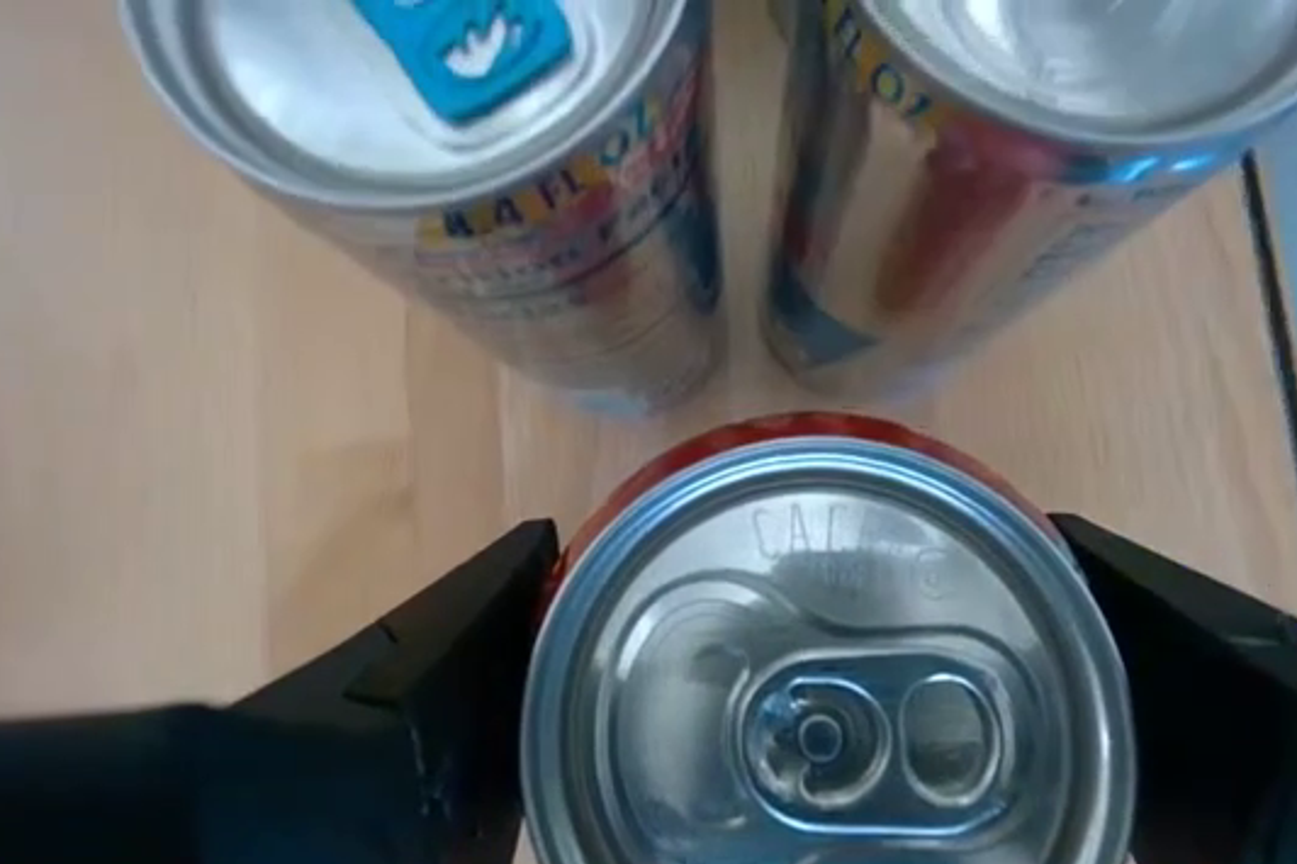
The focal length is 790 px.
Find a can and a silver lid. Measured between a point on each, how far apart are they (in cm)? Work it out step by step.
Can: pixel (826, 689), depth ~ 7.1 cm
Silver lid: pixel (295, 83), depth ~ 6.7 cm
Difference across the image ~ 7.0 cm
Depth difference = 7.1 - 6.7 = 0.4 cm
Distance = sqrt(difference across the image**2 + depth difference**2) = sqrt(7.0**2 + 0.4**2) = 7.0 cm
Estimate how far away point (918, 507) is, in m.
0.074
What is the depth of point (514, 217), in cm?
7.2
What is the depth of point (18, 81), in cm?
26.1
